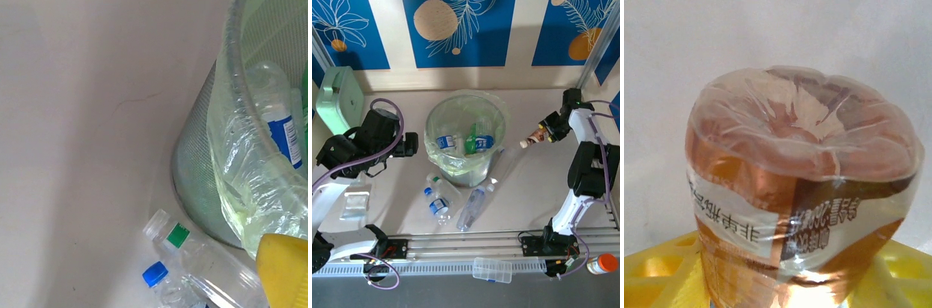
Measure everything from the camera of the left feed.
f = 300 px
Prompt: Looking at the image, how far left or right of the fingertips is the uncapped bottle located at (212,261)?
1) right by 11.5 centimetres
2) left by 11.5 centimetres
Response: 1) right by 11.5 centimetres

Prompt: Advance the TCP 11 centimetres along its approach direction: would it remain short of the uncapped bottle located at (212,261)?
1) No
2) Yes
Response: 2) Yes

